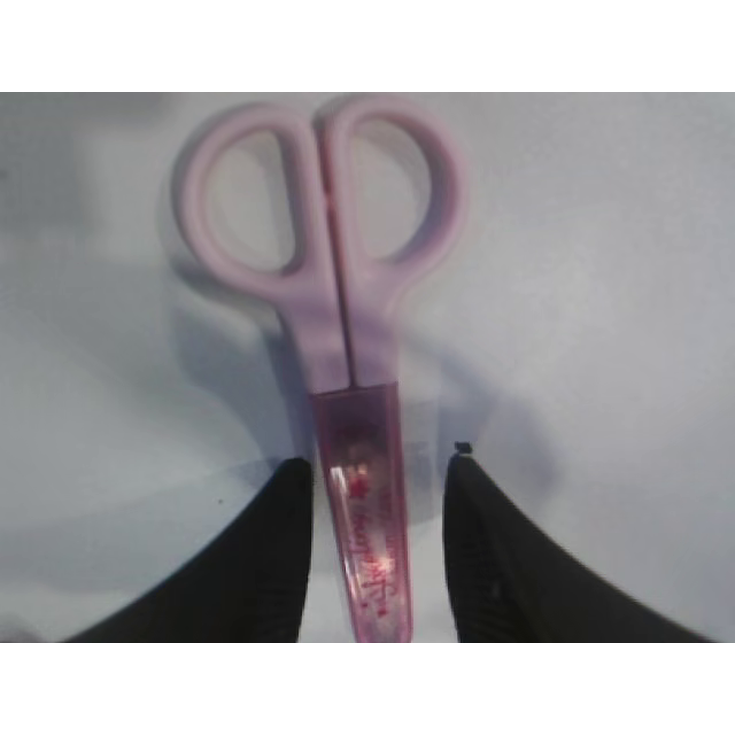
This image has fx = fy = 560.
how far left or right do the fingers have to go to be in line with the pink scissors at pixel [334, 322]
left: 0.9 cm

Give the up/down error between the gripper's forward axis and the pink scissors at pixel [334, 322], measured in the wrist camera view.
up: 3.8 cm

